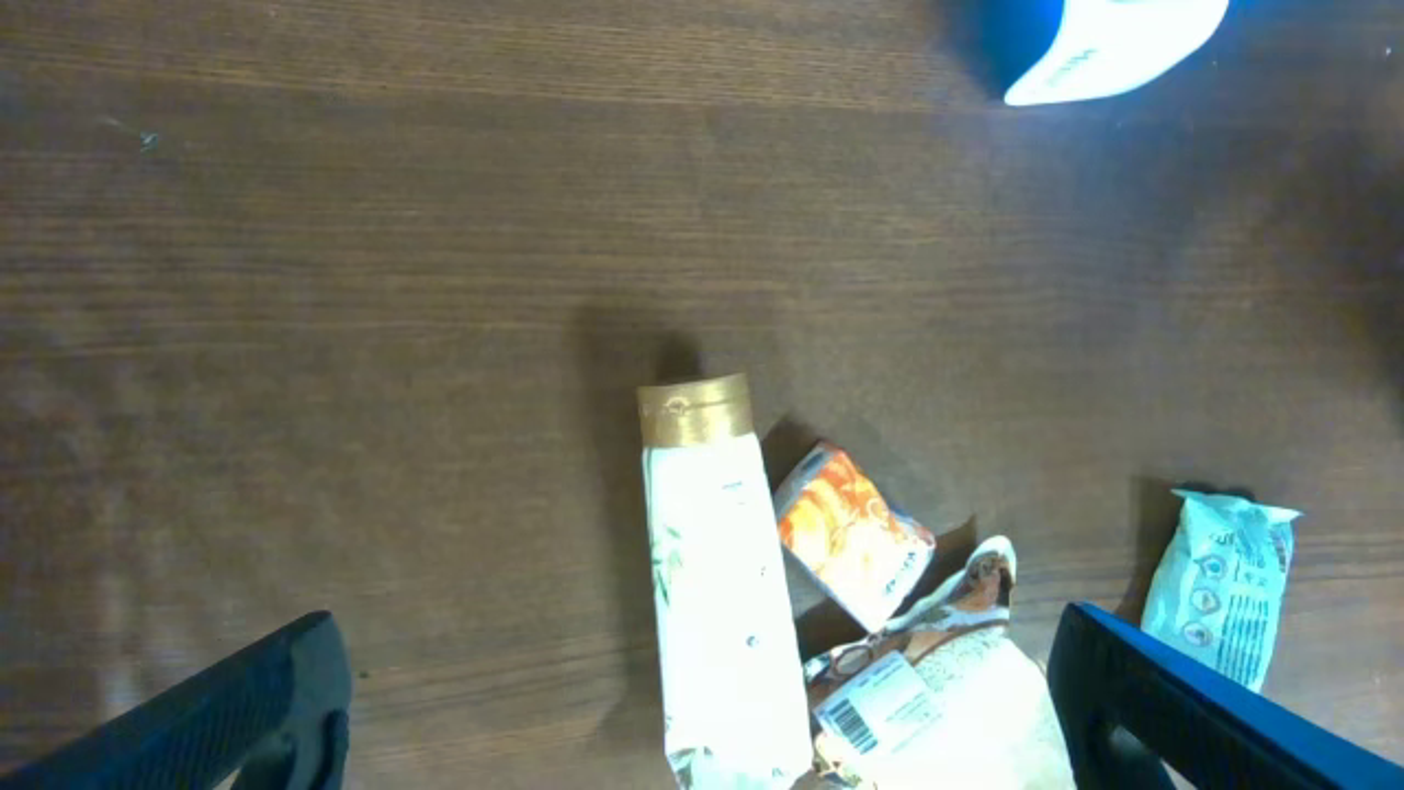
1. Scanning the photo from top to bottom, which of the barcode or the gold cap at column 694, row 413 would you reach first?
the gold cap
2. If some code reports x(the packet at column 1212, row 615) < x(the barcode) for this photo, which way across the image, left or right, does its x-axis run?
left
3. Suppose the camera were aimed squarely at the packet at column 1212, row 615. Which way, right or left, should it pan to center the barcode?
left
